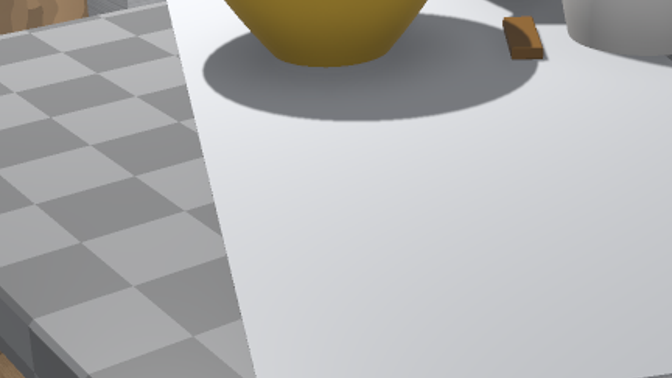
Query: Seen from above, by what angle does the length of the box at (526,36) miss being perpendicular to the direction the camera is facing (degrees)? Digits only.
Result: 88
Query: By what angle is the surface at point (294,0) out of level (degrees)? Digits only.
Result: 60
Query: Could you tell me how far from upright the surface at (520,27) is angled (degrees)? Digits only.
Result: 90
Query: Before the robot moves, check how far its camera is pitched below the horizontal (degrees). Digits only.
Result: 24
